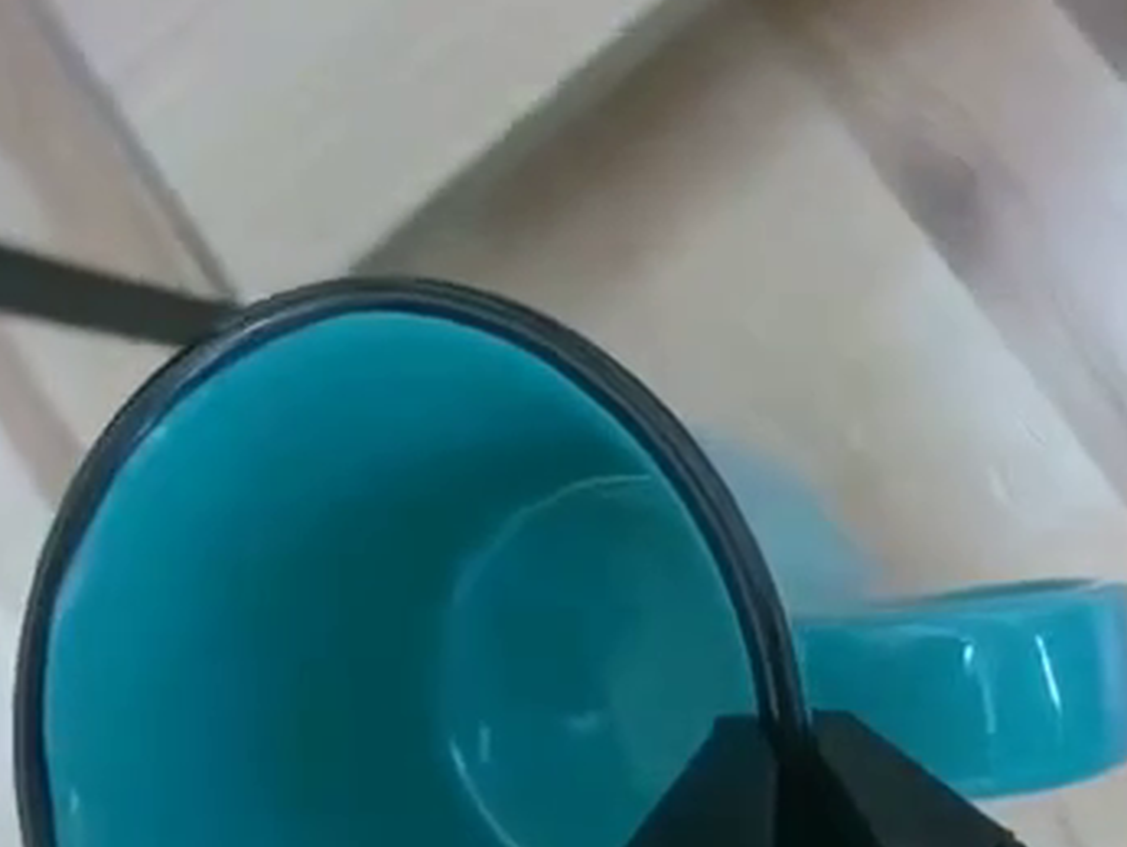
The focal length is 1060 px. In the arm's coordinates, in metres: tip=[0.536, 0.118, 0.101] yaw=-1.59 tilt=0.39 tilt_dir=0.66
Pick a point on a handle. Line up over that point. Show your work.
Handle: at (1004, 685)
Going straight down, the gripper lands at: (850, 636)
Offset right in the picture ≈ 0.024 m
Offset up in the picture ≈ 0.005 m, after correcting for the viewing angle (in raw pixels, the point is below the landing spot)
Picture right, in the arm's axes = (cos(yaw), sin(yaw)) = (cos(-1.59), sin(-1.59)) = (-0.019, -1.000)
Picture up, in the arm's axes = (-sin(yaw), cos(yaw)) = (1.000, -0.019)
Move = offset right × picture right + offset up × picture up = 0.024 × (-0.019, -1.000) + 0.005 × (1.000, -0.019) = (0.005, -0.024) m
Target = tip + move = (0.536, 0.118) + (0.005, -0.024) = (0.541, 0.094) m
Length of the move = √(0.005² + (-0.024)²) = 0.025 m
Lined up before moving (within 0.02 m)? 0.025 ≥ 0.02, so no
